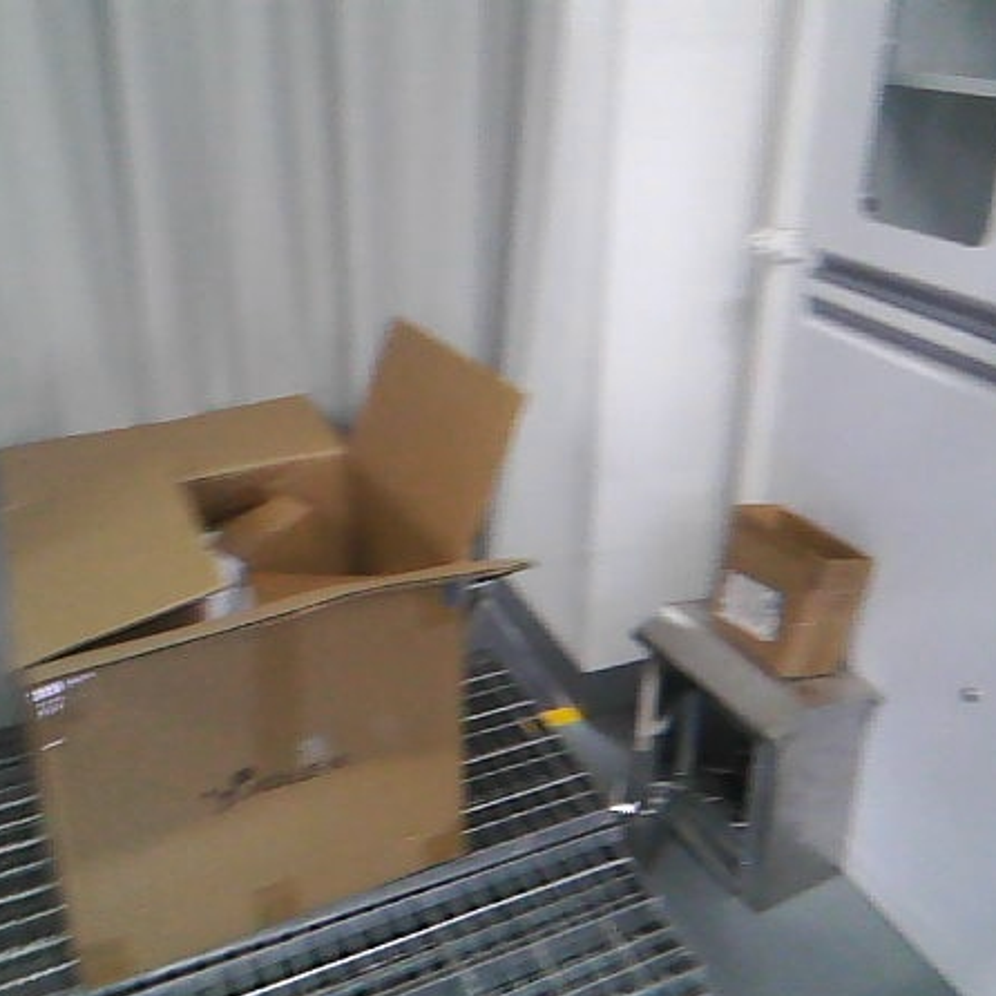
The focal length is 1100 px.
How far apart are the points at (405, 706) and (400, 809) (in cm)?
15.3
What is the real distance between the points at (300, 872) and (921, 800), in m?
0.934
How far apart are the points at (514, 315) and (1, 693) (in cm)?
112.7
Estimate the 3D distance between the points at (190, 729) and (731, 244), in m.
1.171
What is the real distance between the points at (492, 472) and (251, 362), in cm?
62.5
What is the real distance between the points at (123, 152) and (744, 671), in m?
1.209
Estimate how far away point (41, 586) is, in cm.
185.0
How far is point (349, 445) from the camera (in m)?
1.728
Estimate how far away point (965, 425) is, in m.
1.451
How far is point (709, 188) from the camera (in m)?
1.789
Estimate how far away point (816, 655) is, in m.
1.609
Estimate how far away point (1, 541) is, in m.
1.798
